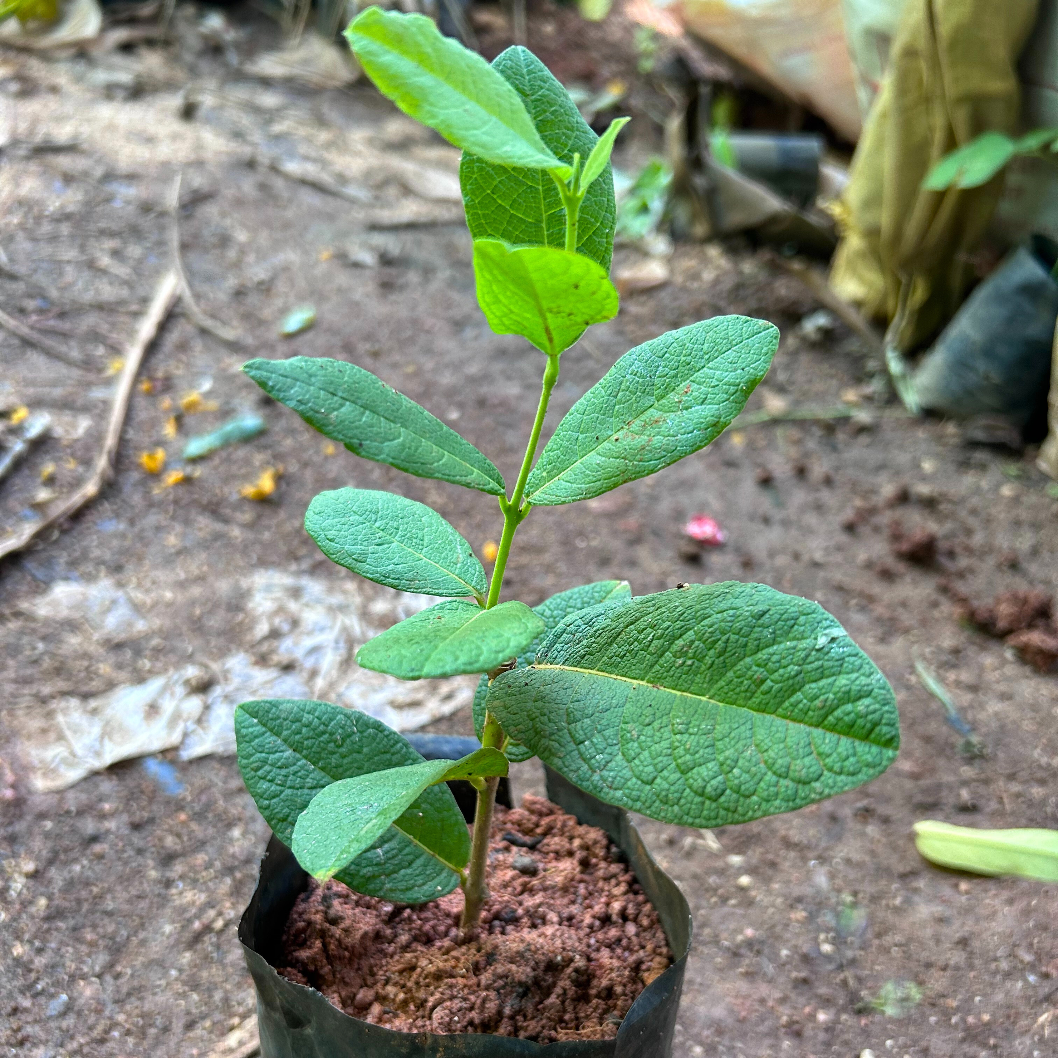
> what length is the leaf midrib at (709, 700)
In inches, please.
around 3.7 in
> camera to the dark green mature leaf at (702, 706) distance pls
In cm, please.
About 35.4 cm.
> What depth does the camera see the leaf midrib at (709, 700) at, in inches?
Its depth is about 14.0 in.
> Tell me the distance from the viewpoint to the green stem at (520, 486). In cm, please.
Around 37.6 cm.
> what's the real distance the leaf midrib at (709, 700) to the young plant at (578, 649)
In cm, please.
4.4 cm
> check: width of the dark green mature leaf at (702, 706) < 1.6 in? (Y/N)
N
